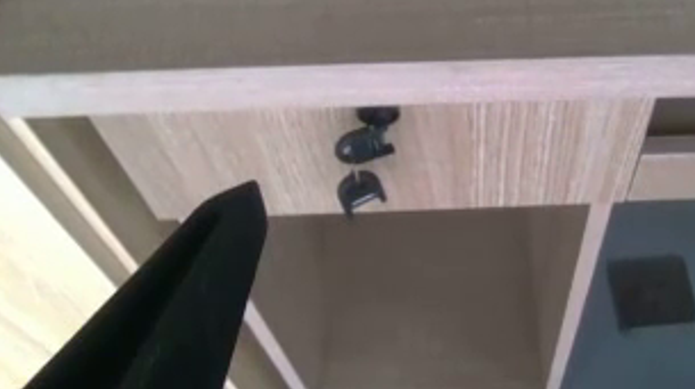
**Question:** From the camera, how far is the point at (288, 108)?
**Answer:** 367 millimetres

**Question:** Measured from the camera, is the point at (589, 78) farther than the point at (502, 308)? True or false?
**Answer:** false

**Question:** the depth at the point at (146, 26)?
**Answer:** 373 millimetres

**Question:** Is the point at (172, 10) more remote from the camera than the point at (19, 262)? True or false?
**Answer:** false

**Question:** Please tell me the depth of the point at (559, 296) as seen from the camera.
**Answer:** 672 millimetres

